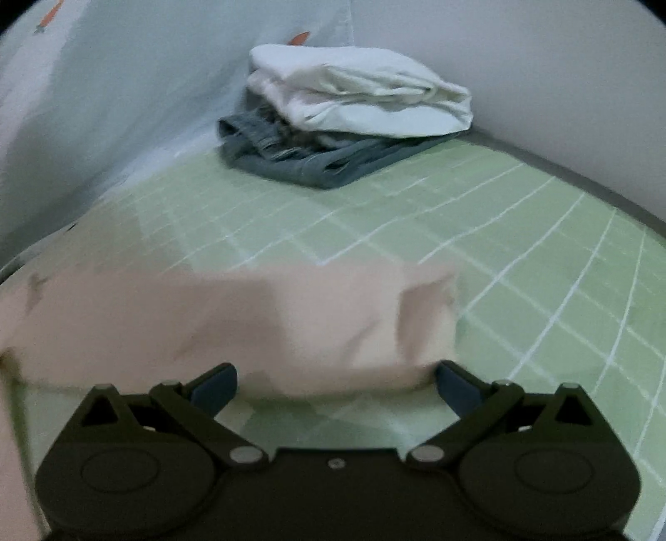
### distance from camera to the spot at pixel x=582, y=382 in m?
0.134

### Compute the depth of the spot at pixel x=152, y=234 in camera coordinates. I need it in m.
0.292

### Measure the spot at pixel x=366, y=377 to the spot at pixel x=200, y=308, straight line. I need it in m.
0.125

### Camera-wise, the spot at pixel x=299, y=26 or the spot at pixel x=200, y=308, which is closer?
spot at pixel x=200, y=308

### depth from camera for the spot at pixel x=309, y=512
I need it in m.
0.041

